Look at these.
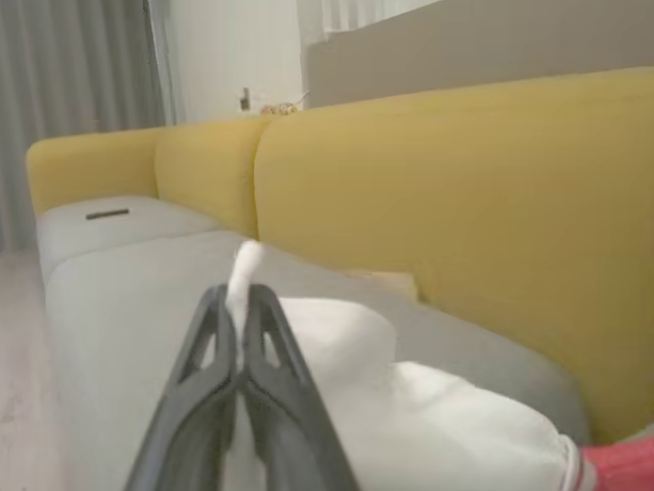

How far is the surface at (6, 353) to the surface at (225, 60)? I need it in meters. 1.59
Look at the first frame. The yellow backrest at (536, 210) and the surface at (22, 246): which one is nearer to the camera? yellow backrest at (536, 210)
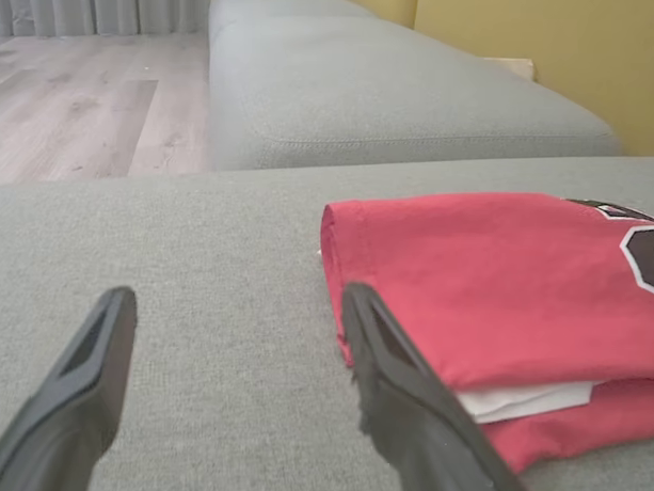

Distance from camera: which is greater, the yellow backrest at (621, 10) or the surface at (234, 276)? yellow backrest at (621, 10)
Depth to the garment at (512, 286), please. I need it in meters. 0.28
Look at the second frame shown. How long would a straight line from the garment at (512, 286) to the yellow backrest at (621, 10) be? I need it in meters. 0.79
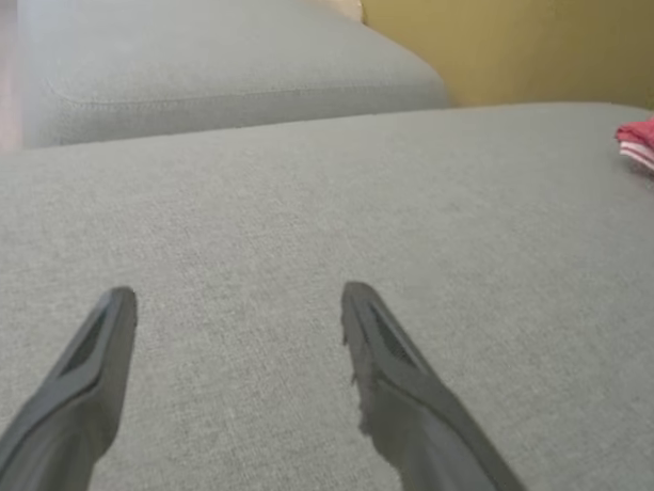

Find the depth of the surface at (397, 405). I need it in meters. 0.08
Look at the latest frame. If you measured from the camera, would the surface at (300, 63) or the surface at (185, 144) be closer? surface at (185, 144)
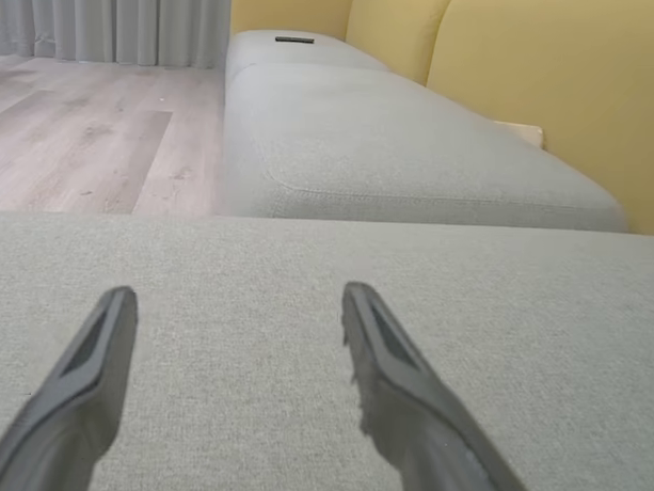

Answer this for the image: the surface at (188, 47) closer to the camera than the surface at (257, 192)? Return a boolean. false
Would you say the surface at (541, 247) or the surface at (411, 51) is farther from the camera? surface at (411, 51)
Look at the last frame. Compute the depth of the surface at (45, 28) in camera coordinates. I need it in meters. 3.37
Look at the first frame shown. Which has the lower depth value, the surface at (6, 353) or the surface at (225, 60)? surface at (6, 353)
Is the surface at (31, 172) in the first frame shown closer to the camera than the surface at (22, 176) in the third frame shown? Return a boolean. false
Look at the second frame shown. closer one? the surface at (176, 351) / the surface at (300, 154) surface at (176, 351)
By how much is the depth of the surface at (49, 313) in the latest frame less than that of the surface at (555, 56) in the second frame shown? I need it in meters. 0.72
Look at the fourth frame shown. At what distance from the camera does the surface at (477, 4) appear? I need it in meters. 1.47
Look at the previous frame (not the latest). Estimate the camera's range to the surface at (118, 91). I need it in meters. 0.55
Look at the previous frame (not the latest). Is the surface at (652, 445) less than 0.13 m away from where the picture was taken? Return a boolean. false
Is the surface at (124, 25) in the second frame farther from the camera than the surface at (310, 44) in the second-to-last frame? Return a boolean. true
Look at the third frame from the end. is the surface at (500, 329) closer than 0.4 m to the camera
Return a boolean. true
